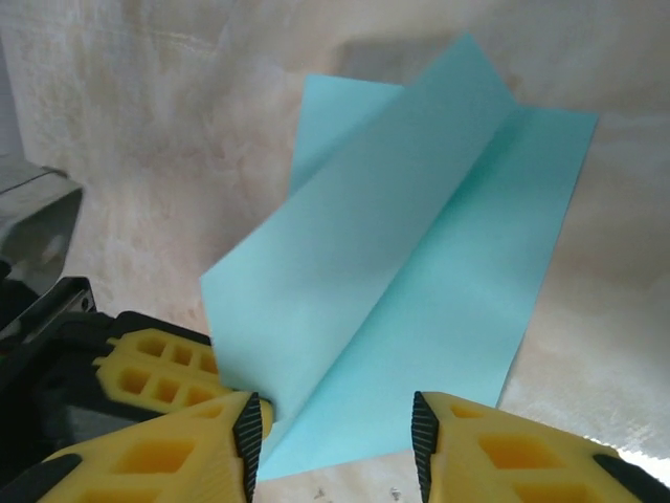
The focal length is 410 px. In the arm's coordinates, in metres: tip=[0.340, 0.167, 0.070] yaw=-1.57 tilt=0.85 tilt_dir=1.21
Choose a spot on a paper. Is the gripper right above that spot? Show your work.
Paper: pixel (445, 330)
Going straight down, the gripper lands at: (470, 340)
Offset right in the picture ≈ -0.009 m
Offset up in the picture ≈ 0.001 m
Picture right, in the arm's axes = (cos(yaw), sin(yaw)) = (cos(-1.57), sin(-1.57)) = (0.001, -1.000)
Picture up, in the arm's axes = (-sin(yaw), cos(yaw)) = (1.000, 0.001)
Move = offset right × picture right + offset up × picture up = -0.009 × (0.001, -1.000) + 0.001 × (1.000, 0.001) = (0.001, 0.009) m
New position = tip + move = (0.340, 0.167) + (0.001, 0.009) = (0.341, 0.176) m
Length of the move = √(0.001² + 0.009²) = 0.009 m
Lined up (within 0.02 m)? 0.009 < 0.02, so yes
